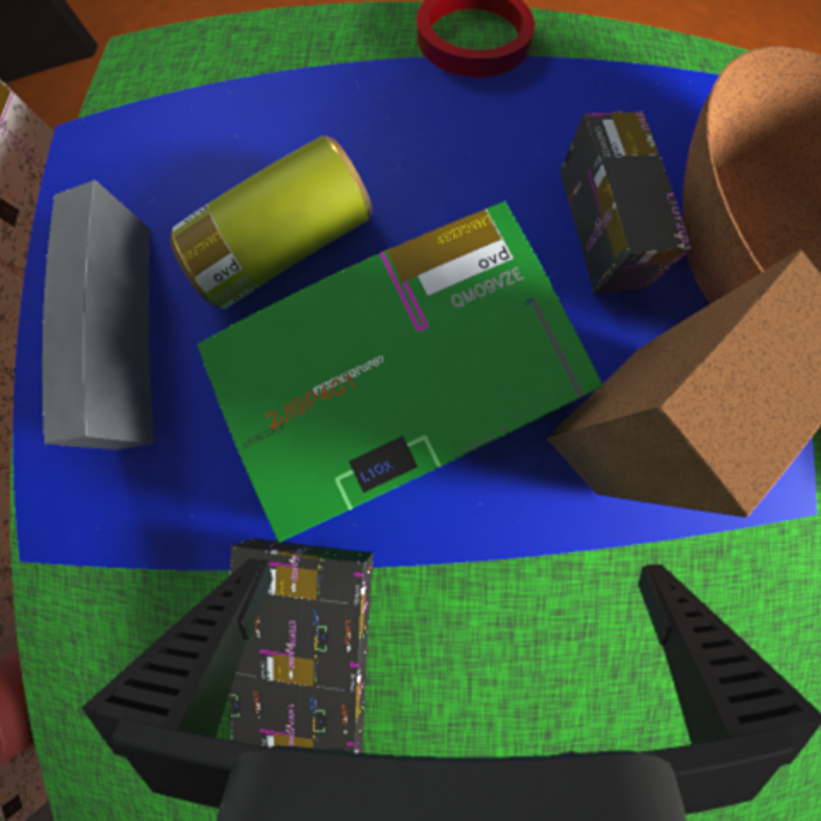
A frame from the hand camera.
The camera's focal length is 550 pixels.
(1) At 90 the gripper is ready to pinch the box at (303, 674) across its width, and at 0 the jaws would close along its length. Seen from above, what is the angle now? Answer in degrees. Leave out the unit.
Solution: 86
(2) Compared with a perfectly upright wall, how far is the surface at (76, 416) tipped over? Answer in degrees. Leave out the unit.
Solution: 89
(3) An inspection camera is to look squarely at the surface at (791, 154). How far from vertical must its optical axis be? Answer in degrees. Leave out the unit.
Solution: 66
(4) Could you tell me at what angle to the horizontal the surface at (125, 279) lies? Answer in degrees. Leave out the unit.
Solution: 90
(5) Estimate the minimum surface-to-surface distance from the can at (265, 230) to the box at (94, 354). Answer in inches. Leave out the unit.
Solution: 1.6
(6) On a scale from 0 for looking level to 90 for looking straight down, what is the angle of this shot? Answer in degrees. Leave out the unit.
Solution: 83
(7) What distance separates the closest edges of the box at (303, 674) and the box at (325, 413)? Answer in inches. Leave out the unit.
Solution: 0.4
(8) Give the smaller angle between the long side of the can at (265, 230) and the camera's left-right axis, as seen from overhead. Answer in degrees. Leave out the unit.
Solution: 32
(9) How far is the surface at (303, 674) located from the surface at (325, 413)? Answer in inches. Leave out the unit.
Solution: 6.2
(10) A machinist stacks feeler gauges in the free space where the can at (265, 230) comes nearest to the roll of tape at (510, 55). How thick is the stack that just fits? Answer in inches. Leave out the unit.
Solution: 4.9
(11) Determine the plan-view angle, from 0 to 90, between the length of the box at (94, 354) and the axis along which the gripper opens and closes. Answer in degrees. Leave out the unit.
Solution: 81
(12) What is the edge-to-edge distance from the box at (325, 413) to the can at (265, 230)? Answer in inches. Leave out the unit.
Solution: 1.2
